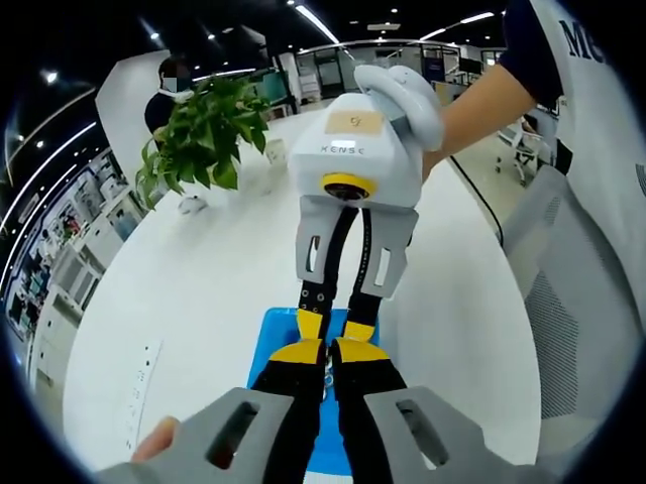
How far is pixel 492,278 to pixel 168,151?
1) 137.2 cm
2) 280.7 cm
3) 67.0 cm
3

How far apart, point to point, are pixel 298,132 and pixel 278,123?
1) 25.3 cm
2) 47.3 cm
2

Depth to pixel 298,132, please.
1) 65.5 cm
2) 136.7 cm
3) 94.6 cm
3

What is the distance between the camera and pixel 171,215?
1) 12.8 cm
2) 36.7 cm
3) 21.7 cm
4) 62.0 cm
4

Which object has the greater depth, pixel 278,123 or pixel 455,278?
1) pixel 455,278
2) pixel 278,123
2

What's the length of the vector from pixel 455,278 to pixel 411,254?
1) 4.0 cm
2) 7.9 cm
2

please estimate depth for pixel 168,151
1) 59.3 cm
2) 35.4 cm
2

